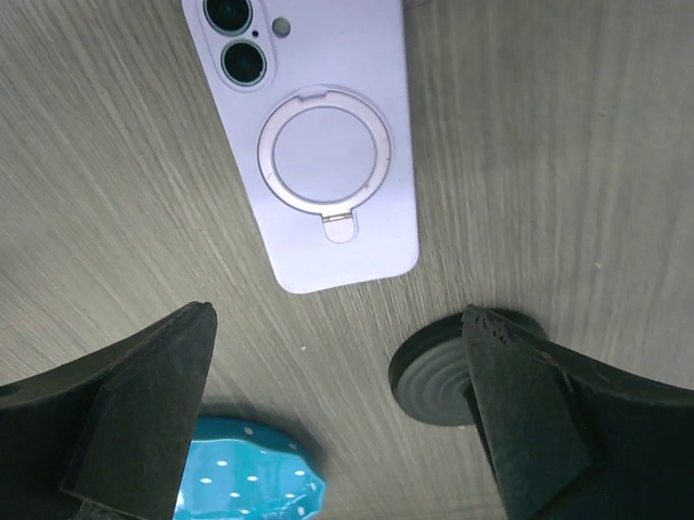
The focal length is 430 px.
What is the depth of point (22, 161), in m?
0.183
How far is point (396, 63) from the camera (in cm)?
16.5
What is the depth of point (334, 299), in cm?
24.9
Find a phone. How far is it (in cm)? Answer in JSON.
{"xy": [307, 75], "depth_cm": 16.3}
